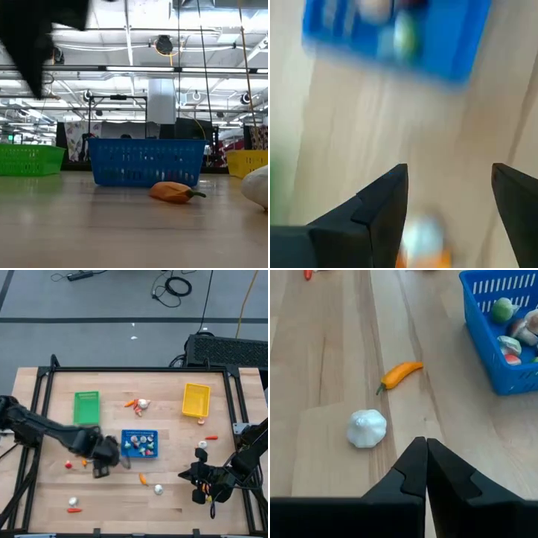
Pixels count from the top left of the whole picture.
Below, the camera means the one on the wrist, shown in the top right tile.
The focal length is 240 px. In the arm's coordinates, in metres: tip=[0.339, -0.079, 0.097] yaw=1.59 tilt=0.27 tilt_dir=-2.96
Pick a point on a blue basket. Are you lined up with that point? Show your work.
Blue basket: pixel (448, 44)
Spot straight below the gripper: (444, 148)
Error right in the image ≈ 0.004 m
Error up in the image ≈ 0.086 m
Image right, in the arm's axes = (cos(yaw), sin(yaw)) = (cos(1.59), sin(1.59)) = (-0.019, 1.000)
Image up, in the arm's axes = (-sin(yaw), cos(yaw)) = (-1.000, -0.019)
Move = error right × image right + error up × image up = 0.004 × (-0.019, 1.000) + 0.086 × (-1.000, -0.019) = (-0.086, 0.002) m
Goal = tip + move = (0.339, -0.079) + (-0.086, 0.002) = (0.253, -0.077) m
Length of the move = √((-0.086)² + 0.002²) = 0.086 m
Lined up (within 0.02 m)? 0.086 ≥ 0.02, so no
